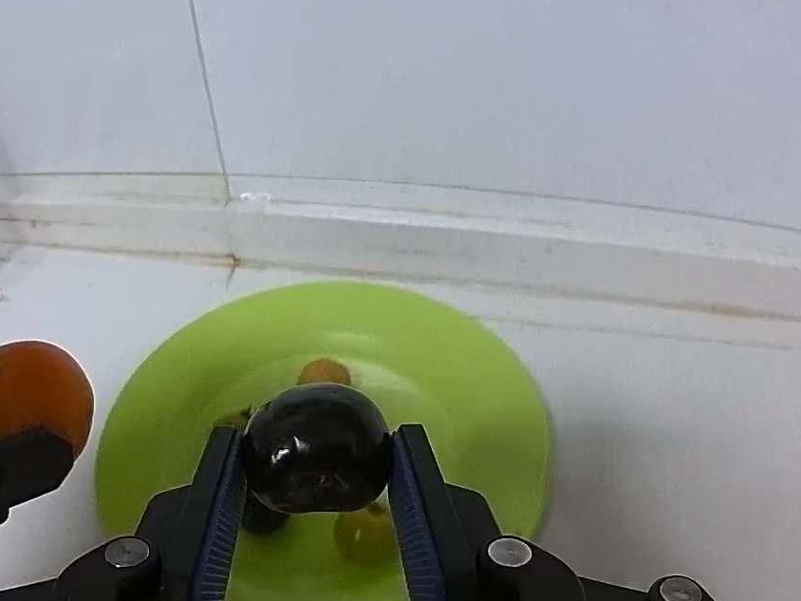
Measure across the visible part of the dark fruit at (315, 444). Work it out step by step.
Real size ≈ 2.7 cm
Edges: (313, 384), (318, 511)
Size in pixels = √((318 − 313)² + (511 − 384)²) = 127 px
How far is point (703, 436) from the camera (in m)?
0.258
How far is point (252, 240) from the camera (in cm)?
40.1
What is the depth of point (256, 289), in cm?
39.2
